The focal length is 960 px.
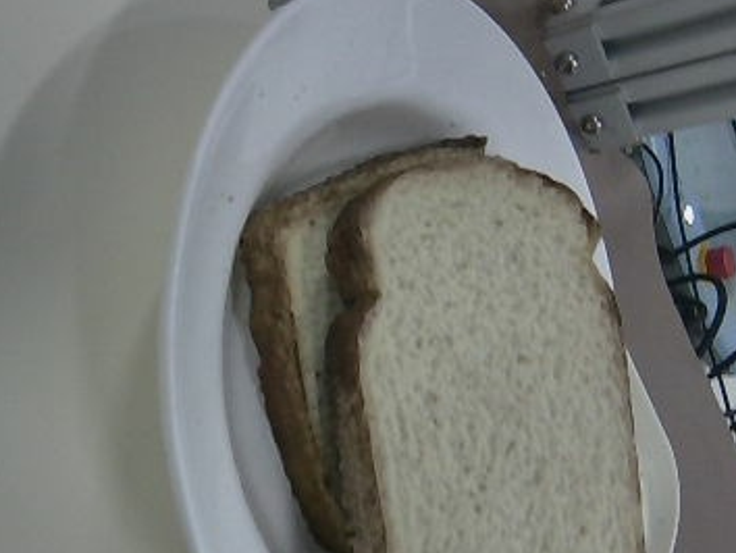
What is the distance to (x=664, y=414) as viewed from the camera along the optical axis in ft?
1.544

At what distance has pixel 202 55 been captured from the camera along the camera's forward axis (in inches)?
9.42

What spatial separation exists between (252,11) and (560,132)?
131 mm

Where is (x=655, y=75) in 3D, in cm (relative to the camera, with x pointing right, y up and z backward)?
(11.8, 8.2, -41.4)

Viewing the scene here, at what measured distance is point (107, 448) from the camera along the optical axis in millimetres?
199

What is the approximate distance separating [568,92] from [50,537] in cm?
31.6

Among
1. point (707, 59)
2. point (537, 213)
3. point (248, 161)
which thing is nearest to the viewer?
point (248, 161)

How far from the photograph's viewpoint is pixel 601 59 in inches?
16.35

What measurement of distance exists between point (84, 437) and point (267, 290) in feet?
0.186

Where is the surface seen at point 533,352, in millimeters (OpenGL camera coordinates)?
(47, -22, -279)

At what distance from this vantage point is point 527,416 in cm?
27.1

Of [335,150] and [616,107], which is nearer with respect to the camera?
[335,150]

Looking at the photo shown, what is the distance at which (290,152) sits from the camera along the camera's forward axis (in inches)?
9.48

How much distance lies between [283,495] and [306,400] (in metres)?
0.026

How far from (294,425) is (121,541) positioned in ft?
0.168

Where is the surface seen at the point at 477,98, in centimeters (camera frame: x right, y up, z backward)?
(3.3, 5.4, -30.0)

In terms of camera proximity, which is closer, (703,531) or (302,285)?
(302,285)

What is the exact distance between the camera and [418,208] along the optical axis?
24.8 centimetres

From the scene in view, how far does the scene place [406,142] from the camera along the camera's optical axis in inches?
11.15

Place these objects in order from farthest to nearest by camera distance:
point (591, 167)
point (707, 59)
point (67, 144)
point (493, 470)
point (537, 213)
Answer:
point (591, 167), point (707, 59), point (537, 213), point (493, 470), point (67, 144)

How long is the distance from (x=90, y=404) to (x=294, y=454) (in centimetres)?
5.7

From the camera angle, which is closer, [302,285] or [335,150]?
[302,285]

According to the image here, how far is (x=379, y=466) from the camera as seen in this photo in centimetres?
22.3
